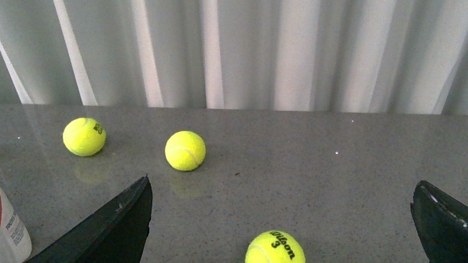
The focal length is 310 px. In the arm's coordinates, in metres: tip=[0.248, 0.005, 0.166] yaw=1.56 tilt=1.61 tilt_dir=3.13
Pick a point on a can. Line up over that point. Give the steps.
Can: at (12, 235)
Where the gripper would land: below the image
Gap right in the image ≈ -0.285 m
Gap up in the image ≈ 0.169 m
Image right, in the arm's axes = (cos(yaw), sin(yaw)) = (cos(1.56), sin(1.56)) = (0.011, 1.000)
Image up, in the arm's axes = (-sin(yaw), cos(yaw)) = (-1.000, 0.011)
Move = gap right × image right + gap up × image up = -0.285 × (0.011, 1.000) + 0.169 × (-1.000, 0.011) = (-0.172, -0.283) m
Goal = tip + move = (0.248, 0.005) + (-0.172, -0.283) = (0.076, -0.278) m
Distance to move = √((-0.172)² + (-0.283)²) = 0.331 m
Lined up to begin with (within 0.02 m)? 0.331 ≥ 0.02, so no
